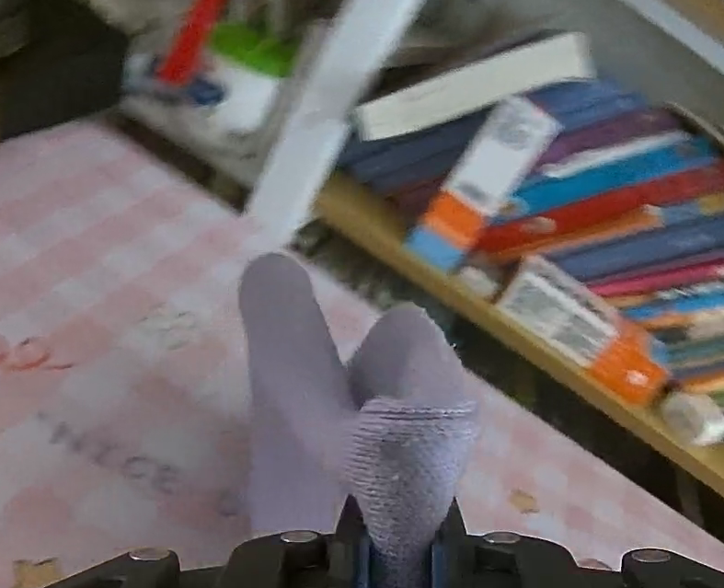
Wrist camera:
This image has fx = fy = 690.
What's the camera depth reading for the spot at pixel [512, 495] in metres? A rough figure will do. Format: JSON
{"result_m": 0.42}

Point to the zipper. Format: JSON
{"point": null}

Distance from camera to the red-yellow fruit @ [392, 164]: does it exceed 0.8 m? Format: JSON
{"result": null}

